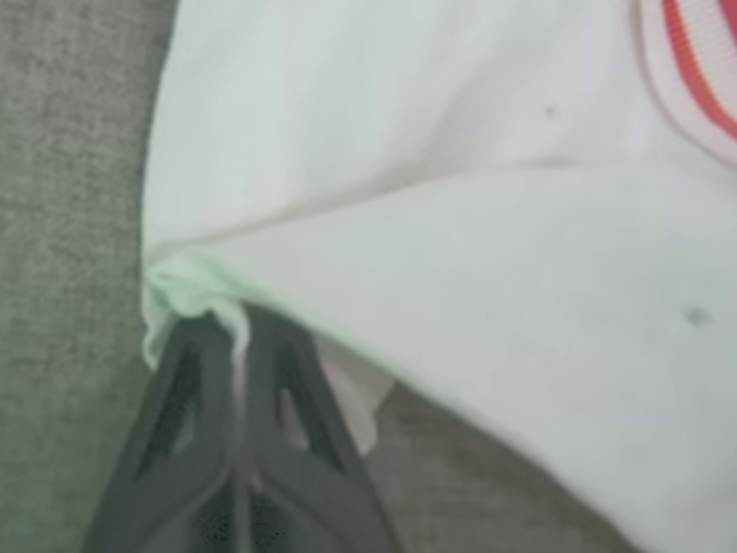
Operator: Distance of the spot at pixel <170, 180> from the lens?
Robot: Around 3.8 in
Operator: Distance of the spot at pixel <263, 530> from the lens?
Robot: Around 3.0 in
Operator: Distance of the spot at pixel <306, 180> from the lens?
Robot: Around 4.0 in
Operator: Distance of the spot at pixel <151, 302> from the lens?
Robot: Around 3.7 in
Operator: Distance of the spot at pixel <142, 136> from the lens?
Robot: Around 3.8 in
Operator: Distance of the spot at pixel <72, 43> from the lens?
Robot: Around 3.6 in
